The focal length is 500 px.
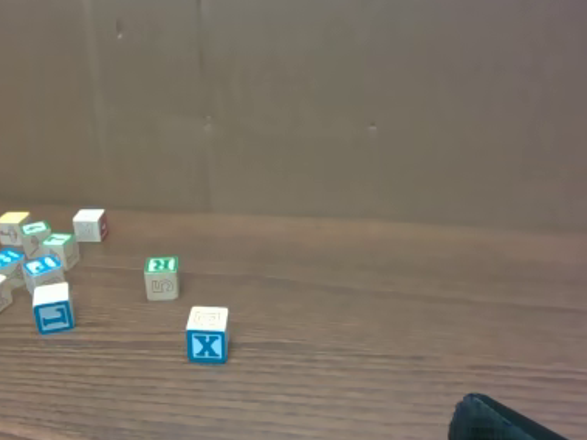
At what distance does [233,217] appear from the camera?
0.629m

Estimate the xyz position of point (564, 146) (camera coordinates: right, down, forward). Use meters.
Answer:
(0.280, -0.077, 0.582)

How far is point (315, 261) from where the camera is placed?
1.748 ft

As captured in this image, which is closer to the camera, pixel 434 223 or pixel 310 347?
pixel 310 347

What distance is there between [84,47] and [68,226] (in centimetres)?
22.1

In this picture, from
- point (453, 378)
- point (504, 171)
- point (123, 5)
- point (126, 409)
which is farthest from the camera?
point (504, 171)

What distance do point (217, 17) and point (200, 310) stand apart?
0.337 m

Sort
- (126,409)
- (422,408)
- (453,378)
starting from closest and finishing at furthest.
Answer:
(126,409), (422,408), (453,378)

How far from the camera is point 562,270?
1.746ft

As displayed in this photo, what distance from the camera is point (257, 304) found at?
0.455 meters

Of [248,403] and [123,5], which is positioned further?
[123,5]

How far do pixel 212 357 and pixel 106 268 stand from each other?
194 millimetres

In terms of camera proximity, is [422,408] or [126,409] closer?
[126,409]

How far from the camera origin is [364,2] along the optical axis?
0.536 metres

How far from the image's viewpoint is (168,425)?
0.321m

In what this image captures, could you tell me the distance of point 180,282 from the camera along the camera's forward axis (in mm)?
484

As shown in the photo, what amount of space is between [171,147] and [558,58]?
42.3 cm

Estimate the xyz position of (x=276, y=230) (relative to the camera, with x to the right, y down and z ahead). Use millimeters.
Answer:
(-22, 12, 598)

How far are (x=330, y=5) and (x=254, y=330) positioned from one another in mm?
345

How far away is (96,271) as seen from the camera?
49.6cm

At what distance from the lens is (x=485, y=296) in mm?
482

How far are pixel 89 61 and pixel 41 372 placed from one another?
391mm

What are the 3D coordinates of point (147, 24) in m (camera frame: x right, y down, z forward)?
(-0.167, -0.225, 0.561)
